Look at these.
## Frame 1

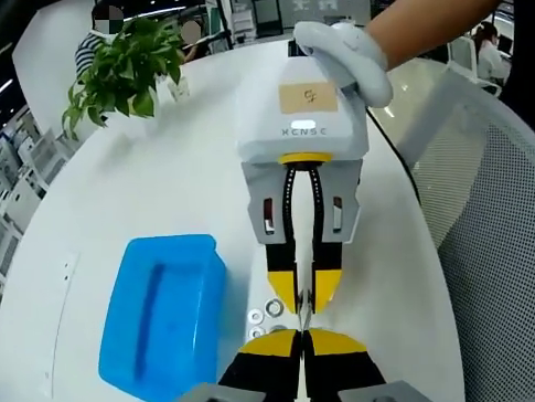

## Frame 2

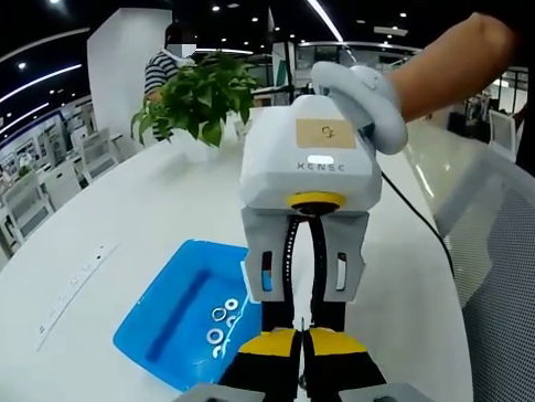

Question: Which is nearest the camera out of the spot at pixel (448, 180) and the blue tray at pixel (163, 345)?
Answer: the blue tray at pixel (163, 345)

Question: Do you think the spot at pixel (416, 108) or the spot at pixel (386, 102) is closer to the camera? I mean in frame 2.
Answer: the spot at pixel (386, 102)

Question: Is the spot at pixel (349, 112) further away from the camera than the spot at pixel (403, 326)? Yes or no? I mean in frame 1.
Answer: no

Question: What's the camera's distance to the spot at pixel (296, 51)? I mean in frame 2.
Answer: 5331 mm

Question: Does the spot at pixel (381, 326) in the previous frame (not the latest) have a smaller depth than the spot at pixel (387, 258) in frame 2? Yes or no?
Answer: yes

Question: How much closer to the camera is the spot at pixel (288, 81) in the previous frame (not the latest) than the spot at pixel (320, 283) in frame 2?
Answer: 48 mm

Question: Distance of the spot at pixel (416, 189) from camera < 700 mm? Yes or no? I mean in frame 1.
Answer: yes

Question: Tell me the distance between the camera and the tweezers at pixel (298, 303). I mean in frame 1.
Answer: 182 mm

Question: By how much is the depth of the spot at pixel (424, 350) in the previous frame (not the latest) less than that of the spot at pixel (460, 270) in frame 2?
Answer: 116 mm

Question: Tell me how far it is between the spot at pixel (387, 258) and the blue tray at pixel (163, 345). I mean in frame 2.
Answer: 305 mm

